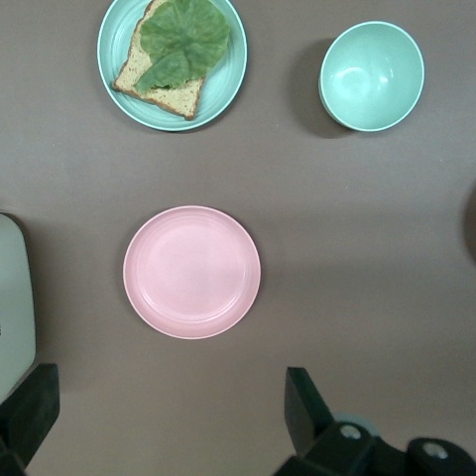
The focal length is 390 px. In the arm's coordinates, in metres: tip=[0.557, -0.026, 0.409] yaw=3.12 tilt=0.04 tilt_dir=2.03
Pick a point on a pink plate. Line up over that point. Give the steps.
Pink plate: at (190, 262)
Where the gripper would land: (185, 250)
Gap right in the picture ≈ 0.007 m
Gap up in the picture ≈ -0.017 m
Picture right, in the arm's axes = (cos(yaw), sin(yaw)) = (cos(3.12), sin(3.12)) = (-1.000, 0.022)
Picture up, in the arm's axes = (-sin(yaw), cos(yaw)) = (-0.022, -1.000)
Move = gap right × picture right + gap up × picture up = 0.007 × (-1.000, 0.022) + (-0.017) × (-0.022, -1.000) = (-0.007, 0.017) m
New position = tip + move = (0.557, -0.026) + (-0.007, 0.017) = (0.550, -0.009) m
Distance to move = √((-0.007)² + 0.017²) = 0.018 m
Lined up before moving (within 0.02 m)? 0.018 < 0.02, so yes
